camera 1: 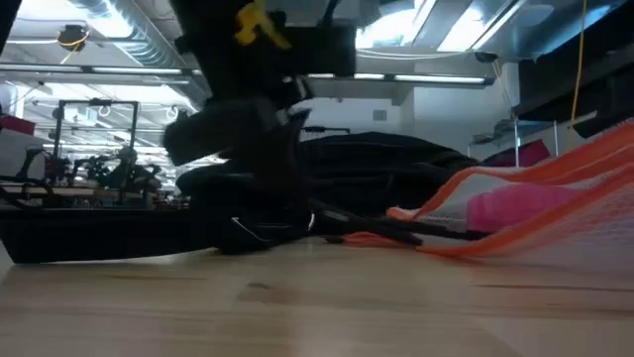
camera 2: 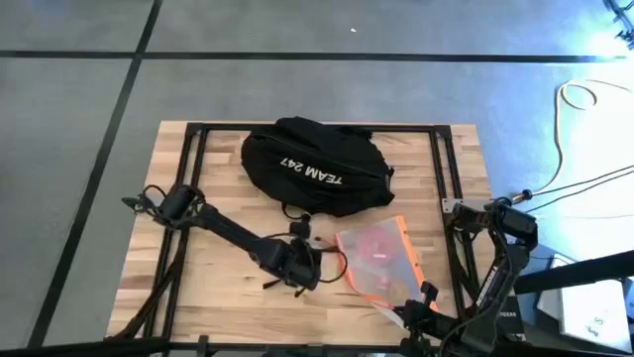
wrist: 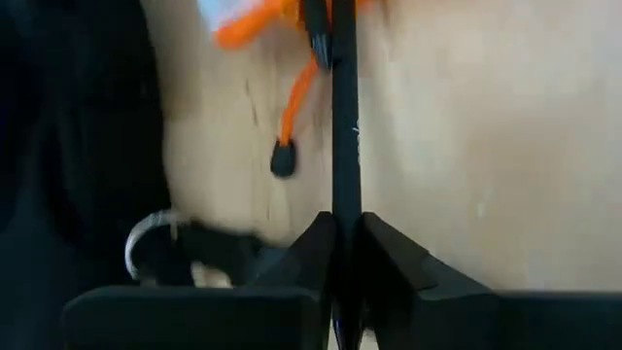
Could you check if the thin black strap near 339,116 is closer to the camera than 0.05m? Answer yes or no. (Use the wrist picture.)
no
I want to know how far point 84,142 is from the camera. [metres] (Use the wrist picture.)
0.160m from the camera.
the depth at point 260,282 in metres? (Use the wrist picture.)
That's 0.062m.
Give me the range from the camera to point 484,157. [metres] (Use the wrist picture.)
The depth is 0.120m.
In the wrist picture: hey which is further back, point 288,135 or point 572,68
Looks like point 288,135.
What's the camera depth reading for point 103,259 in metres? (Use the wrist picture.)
I'd estimate 0.161m.
